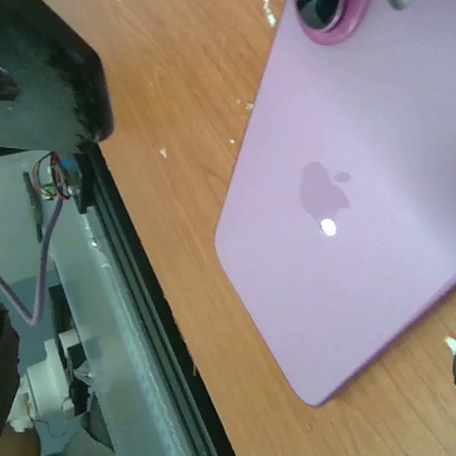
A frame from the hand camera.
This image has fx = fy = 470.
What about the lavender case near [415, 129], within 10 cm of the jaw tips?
Yes

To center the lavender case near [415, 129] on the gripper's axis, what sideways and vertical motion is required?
3.4 cm right, 3.8 cm up

